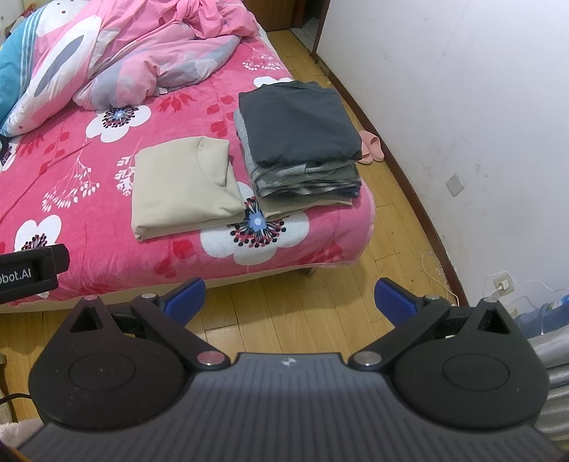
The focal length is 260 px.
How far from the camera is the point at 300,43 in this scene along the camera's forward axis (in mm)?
1828

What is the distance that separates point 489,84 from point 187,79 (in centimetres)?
107.4

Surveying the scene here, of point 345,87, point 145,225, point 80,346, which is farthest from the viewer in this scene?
point 345,87

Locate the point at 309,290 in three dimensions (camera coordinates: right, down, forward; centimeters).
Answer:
(8.4, 26.6, 104.5)

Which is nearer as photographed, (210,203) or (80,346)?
(80,346)

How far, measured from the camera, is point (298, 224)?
1.873ft

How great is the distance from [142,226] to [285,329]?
0.68 m

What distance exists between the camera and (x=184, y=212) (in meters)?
0.51

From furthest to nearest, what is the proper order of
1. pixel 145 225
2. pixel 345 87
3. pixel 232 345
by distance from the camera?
pixel 345 87
pixel 232 345
pixel 145 225

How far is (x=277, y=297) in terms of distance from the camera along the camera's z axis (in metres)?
1.01

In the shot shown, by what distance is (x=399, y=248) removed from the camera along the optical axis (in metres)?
1.18

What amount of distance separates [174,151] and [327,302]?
0.79 metres

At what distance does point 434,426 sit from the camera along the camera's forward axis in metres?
0.03

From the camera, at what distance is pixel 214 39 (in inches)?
31.67

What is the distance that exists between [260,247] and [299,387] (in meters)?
0.52

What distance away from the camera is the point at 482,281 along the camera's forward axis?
0.91 metres

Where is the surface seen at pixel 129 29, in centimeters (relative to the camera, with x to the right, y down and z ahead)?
(-55.6, -68.2, 61.1)

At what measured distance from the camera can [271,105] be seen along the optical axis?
0.50 m

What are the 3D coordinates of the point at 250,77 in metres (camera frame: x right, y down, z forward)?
(-0.137, -0.525, 0.840)

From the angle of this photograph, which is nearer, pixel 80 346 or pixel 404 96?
pixel 80 346

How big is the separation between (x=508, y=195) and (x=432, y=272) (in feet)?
1.77

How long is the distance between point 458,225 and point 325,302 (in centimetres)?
67.5
